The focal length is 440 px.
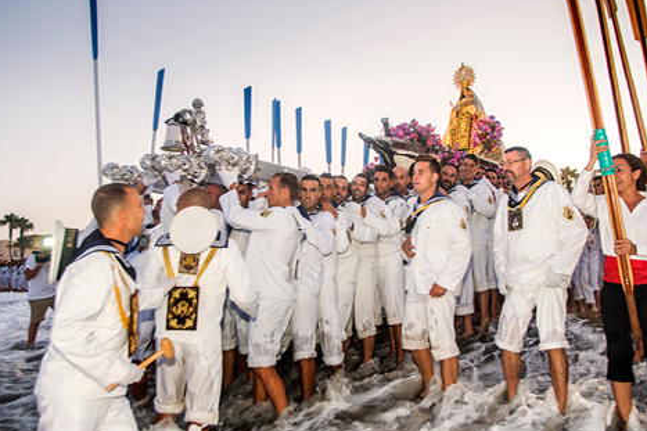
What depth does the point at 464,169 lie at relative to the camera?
23.1 feet

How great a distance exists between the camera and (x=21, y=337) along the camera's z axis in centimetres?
955

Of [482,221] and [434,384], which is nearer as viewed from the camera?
[434,384]

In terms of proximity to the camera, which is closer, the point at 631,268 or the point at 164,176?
the point at 631,268

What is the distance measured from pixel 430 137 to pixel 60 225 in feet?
35.7

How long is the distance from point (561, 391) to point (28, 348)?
28.2ft

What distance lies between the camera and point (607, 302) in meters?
3.37

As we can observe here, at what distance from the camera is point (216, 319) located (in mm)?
3506

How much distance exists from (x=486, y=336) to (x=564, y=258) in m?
3.26

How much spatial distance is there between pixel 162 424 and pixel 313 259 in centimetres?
206

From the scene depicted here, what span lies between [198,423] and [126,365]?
132 centimetres

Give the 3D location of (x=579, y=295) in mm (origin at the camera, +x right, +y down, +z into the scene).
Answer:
(5006, 1571, 8186)

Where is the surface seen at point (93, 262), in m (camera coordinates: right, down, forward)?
(-1.18, 0.24, 2.37)

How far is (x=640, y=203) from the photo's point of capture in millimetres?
3488

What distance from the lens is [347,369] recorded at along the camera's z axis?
547 cm

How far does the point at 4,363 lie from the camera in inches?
285

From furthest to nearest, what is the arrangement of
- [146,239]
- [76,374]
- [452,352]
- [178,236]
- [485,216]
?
[485,216]
[146,239]
[452,352]
[178,236]
[76,374]

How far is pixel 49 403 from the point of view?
7.43 feet

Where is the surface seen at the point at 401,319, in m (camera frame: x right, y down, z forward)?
(1.01, 1.34, 5.60)

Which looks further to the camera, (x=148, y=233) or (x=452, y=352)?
(x=148, y=233)

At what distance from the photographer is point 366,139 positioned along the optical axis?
489 inches

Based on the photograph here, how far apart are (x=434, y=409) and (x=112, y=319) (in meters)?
2.77

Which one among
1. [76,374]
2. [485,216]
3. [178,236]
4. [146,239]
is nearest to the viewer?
[76,374]
